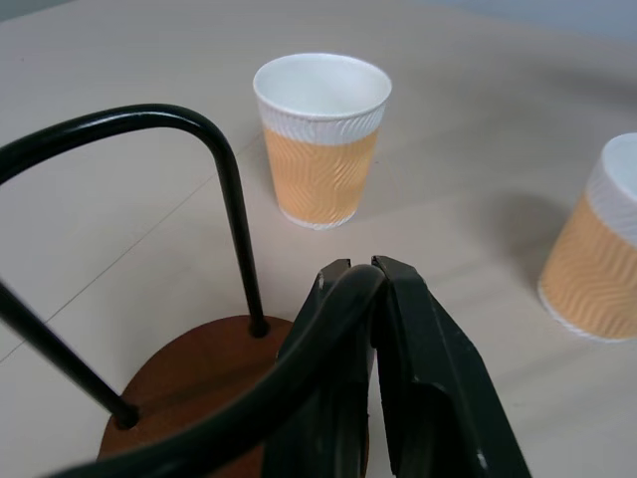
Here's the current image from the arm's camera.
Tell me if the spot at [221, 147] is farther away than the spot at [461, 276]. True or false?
false
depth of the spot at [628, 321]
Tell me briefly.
Approximately 7.2 inches.
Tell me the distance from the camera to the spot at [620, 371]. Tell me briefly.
7.6 inches.
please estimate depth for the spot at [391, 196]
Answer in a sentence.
It's 10.8 inches away.
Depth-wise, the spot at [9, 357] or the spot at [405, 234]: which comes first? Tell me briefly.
The spot at [9, 357].
